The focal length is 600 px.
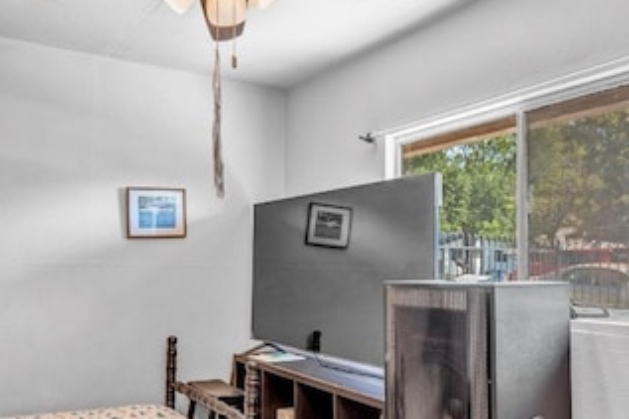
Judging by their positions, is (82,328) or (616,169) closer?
(616,169)

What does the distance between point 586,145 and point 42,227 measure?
273 cm

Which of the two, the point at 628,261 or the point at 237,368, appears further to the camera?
the point at 237,368

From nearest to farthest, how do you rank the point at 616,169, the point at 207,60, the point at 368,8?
the point at 616,169 → the point at 368,8 → the point at 207,60

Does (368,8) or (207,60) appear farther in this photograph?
(207,60)

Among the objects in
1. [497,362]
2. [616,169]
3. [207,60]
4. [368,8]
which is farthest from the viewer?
[207,60]

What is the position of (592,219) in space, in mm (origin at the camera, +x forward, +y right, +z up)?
(2488, 1067, -48)

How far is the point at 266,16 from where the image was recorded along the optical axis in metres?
3.04

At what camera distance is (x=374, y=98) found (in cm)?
352

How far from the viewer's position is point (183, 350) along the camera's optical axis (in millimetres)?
3692

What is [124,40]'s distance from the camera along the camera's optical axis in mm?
3313

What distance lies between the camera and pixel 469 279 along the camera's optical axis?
2.56 meters

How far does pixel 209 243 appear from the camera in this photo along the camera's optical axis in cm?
388

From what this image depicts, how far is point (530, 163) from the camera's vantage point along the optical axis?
9.00 ft

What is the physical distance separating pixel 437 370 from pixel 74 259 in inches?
87.3

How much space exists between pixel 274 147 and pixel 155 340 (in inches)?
61.0

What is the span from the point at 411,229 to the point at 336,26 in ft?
3.78

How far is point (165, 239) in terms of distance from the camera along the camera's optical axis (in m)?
3.70

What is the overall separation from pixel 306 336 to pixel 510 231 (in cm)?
125

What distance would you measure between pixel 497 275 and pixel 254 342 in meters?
1.78

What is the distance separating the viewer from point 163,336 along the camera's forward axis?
3.64m

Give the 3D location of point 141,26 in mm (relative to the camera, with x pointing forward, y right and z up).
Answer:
(3127, -905, 941)

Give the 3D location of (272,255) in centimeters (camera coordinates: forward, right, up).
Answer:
(376, -27, -29)
